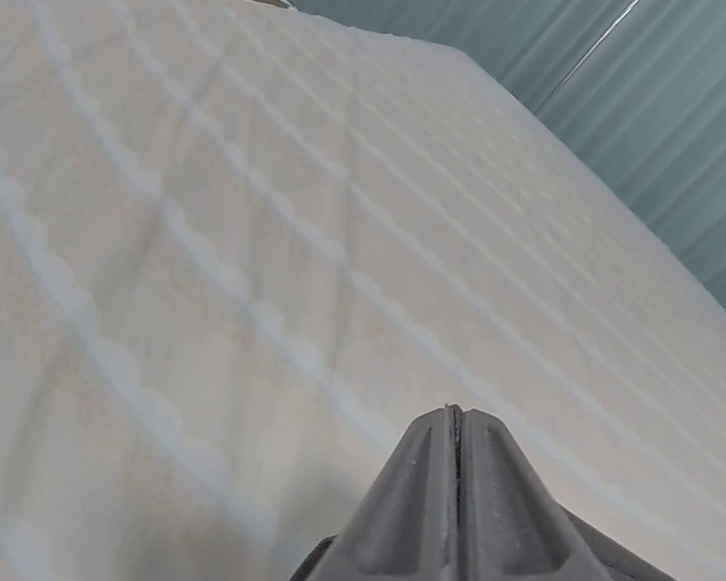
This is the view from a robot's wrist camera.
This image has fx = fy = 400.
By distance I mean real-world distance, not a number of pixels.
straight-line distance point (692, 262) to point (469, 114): 1.26 m.
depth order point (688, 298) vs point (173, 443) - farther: Point (688, 298).
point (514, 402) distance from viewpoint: 0.28 m.
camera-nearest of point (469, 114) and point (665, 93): Point (469, 114).
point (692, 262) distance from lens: 1.23 m.
